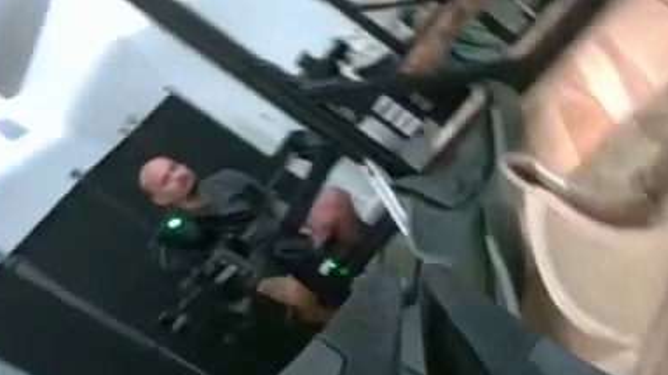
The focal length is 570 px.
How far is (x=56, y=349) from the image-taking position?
240.3cm

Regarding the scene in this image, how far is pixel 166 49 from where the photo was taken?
145.79 inches

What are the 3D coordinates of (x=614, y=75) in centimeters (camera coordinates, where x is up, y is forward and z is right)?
(10.9, 53.7, 27.3)

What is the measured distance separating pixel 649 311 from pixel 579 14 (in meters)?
0.474

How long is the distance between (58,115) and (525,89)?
3.858m

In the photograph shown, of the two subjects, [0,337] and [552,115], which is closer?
[552,115]

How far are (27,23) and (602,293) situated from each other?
13.683ft

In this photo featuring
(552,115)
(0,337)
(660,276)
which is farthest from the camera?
(0,337)

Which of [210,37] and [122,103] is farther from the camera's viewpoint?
[122,103]

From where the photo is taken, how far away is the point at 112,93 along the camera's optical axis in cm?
383.6

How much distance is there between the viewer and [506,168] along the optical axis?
427mm

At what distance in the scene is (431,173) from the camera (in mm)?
834

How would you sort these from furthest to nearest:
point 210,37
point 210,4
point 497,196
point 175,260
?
point 210,4, point 175,260, point 210,37, point 497,196

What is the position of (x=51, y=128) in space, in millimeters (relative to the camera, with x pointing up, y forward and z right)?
(410, 4032, -1954)

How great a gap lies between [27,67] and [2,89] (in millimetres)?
277

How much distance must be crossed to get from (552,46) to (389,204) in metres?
0.293

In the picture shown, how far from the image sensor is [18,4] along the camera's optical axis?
3707mm

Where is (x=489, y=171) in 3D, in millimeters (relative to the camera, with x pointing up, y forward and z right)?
(18, 627, 174)

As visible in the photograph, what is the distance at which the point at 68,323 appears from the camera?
97.77 inches

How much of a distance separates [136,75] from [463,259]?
3609 mm

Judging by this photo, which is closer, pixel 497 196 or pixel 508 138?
pixel 497 196

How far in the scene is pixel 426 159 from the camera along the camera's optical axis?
0.873 meters

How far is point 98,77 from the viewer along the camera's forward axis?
12.503 feet
